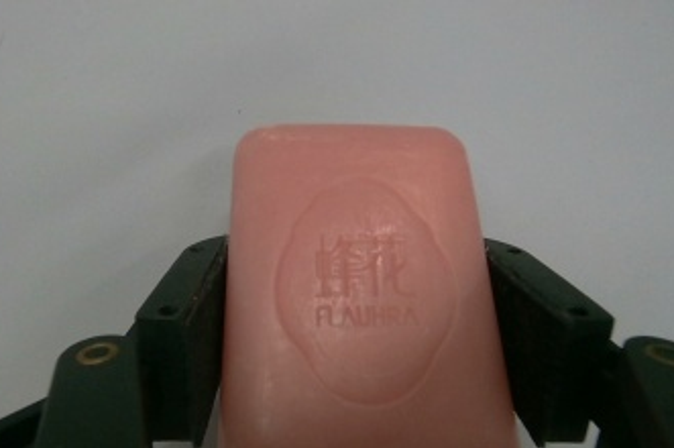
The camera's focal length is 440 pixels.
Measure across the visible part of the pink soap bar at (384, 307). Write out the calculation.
Real size: about 4.9 cm
Opposite edges: (227, 307), (491, 307)
Size in the image = 491 - 227 = 264 px
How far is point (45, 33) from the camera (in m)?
0.140
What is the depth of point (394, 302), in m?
0.079
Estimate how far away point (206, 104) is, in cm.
13.2
